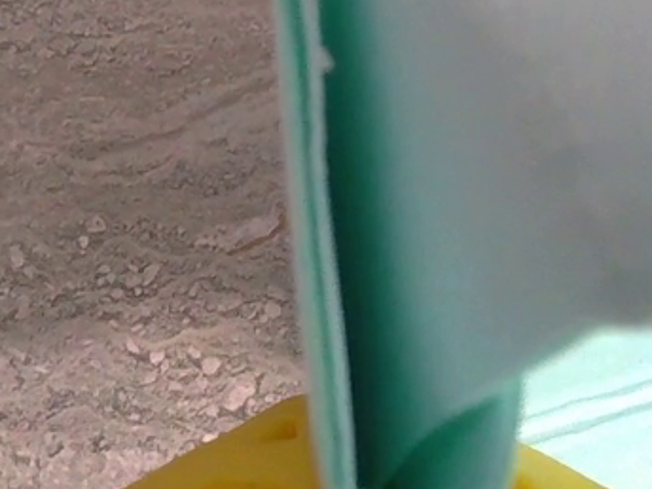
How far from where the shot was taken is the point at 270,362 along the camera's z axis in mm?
139

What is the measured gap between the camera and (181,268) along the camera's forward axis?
0.134 m

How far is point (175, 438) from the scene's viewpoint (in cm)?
13.8

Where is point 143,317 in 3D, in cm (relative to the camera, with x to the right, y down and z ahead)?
(-3.2, 1.3, 13.4)

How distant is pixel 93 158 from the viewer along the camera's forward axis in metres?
0.128

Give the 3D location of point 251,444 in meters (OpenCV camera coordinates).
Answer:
(-0.008, 0.021, 0.081)

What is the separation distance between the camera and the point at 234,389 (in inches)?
5.46

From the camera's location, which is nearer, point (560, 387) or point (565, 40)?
point (565, 40)

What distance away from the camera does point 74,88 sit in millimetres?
126

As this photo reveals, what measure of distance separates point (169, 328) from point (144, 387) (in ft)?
0.037

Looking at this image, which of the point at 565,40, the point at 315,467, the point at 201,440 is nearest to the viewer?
the point at 315,467

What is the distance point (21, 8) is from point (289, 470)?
0.299 feet

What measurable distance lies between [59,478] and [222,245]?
1.92 inches

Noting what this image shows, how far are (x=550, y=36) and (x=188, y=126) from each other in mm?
64

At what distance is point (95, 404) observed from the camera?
134 millimetres

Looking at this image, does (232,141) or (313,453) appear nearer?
(313,453)

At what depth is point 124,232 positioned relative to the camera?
0.131 metres

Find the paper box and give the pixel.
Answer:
(397,285)
